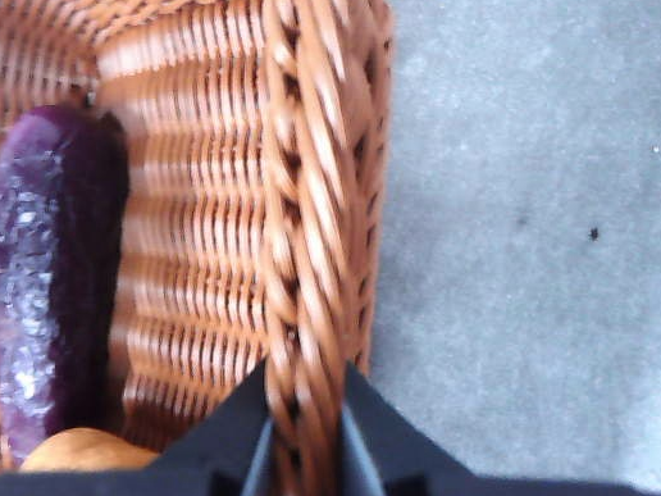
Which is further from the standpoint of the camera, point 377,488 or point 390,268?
point 390,268

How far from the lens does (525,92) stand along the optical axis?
8.58 inches

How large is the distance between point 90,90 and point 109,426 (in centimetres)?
12.8

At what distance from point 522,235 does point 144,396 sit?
0.143 metres

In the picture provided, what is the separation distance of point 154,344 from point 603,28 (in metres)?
0.191

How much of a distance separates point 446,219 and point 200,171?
9.7 cm

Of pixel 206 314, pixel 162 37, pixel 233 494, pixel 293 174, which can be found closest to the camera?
pixel 233 494

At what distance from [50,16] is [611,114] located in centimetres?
20.3

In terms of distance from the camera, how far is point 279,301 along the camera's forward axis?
0.096m

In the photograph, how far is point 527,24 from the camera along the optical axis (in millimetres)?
222

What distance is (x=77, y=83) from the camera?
0.736 feet

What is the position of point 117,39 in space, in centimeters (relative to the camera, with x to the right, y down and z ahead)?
(-8.0, -7.8, 21.5)

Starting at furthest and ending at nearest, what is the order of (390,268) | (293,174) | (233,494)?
(390,268) → (293,174) → (233,494)

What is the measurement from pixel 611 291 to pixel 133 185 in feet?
0.550

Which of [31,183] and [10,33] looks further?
[10,33]

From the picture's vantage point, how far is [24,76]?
8.58 inches

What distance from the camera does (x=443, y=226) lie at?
226mm

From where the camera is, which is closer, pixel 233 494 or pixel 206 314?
pixel 233 494

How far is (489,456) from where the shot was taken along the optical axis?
204mm

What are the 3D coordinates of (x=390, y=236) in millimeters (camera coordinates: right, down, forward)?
(24, -5, 238)

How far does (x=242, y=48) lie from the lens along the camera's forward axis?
179 millimetres

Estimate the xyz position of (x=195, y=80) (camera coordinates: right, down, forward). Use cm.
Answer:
(-4.5, -5.6, 19.1)

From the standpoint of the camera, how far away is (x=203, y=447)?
0.278ft
